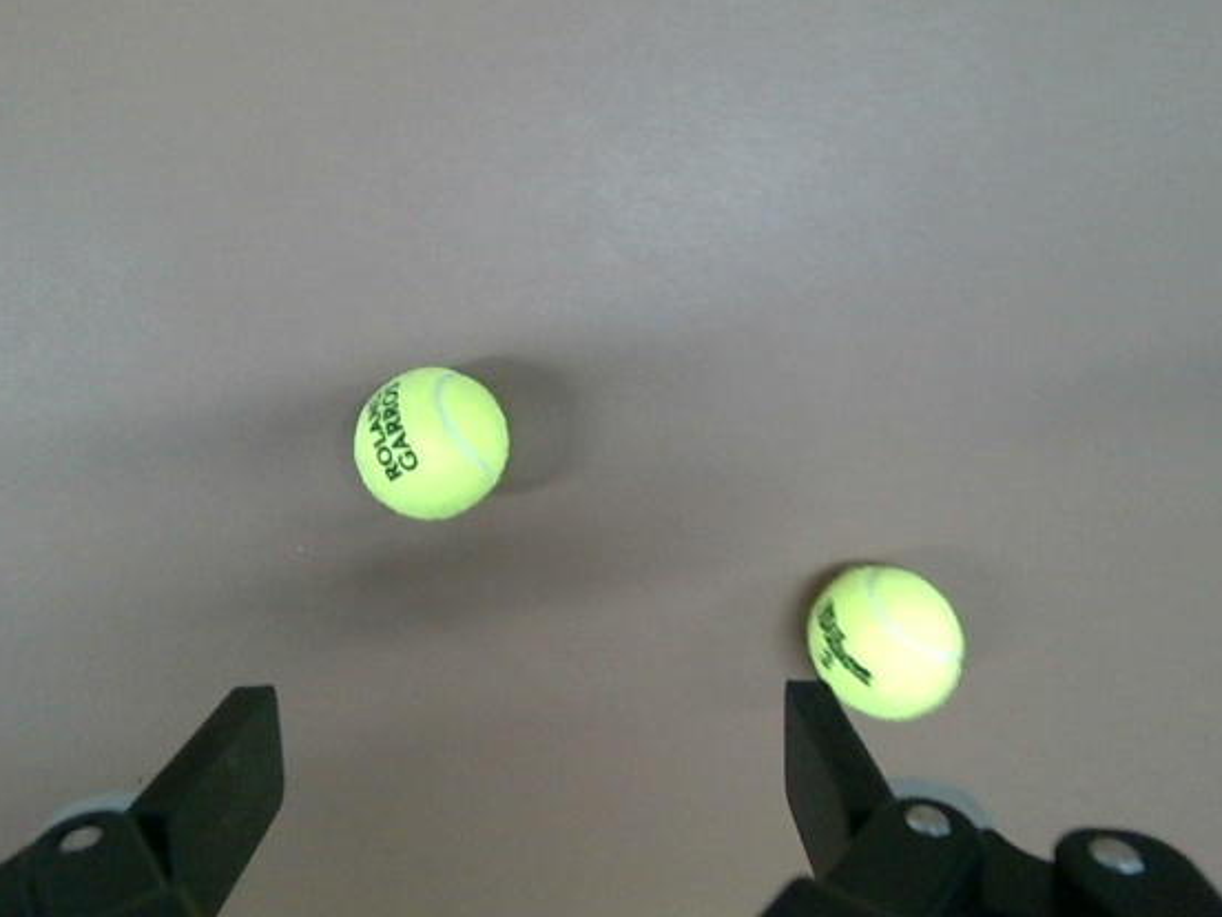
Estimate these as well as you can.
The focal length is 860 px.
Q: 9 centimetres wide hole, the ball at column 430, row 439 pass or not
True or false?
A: true
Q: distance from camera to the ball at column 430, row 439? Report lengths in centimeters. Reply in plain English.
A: The ball at column 430, row 439 sits about 35.8 centimetres away.
